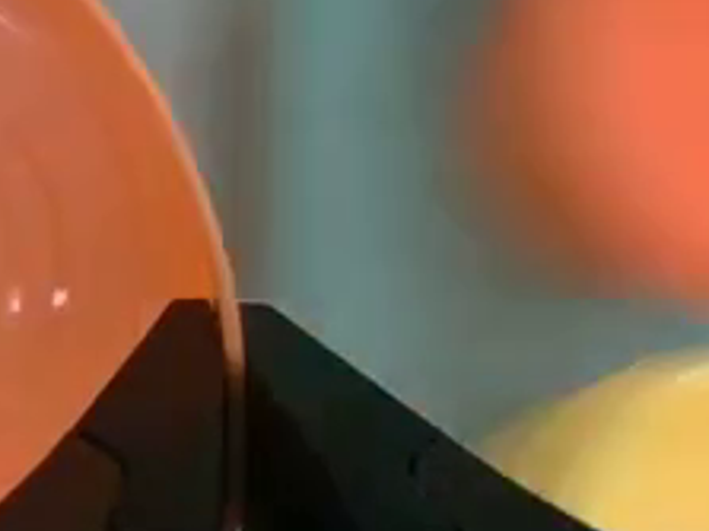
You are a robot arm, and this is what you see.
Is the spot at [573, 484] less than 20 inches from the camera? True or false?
true

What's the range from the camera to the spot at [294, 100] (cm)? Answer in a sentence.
In camera coordinates, the spot at [294, 100] has a depth of 41.7 centimetres.

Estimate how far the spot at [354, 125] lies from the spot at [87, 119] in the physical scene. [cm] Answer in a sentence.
The real-world distance between the spot at [87, 119] and the spot at [354, 125] is approximately 23.3 centimetres.

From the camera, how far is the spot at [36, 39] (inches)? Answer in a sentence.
The distance between the lens and the spot at [36, 39] is 5.0 inches.

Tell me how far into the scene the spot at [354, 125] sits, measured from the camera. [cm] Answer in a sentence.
The spot at [354, 125] is at a depth of 35.9 centimetres.

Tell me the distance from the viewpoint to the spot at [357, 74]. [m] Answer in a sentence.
From where the picture was taken, the spot at [357, 74] is about 0.362 metres away.

